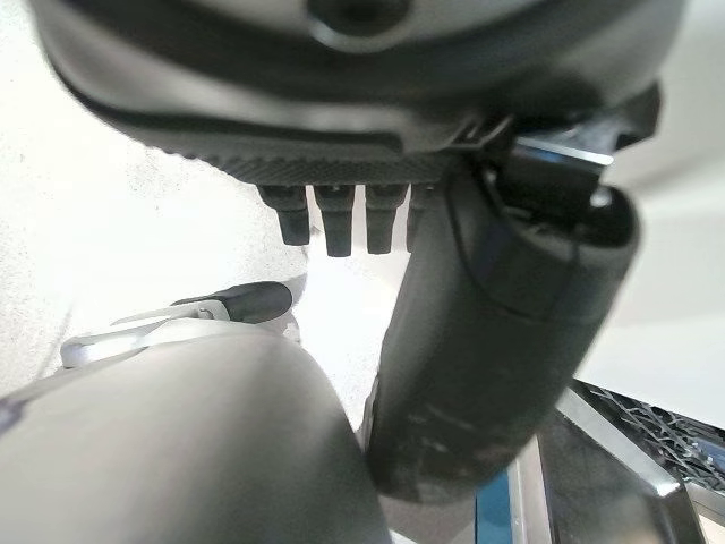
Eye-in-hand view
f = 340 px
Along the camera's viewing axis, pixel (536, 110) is 4.8 centimeters out.
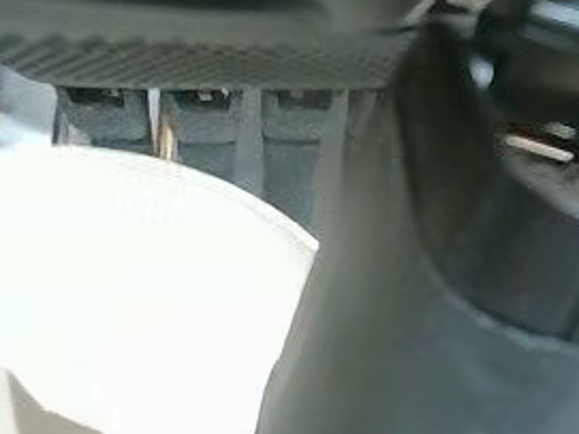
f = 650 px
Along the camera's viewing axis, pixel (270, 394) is 7.6 centimeters out.
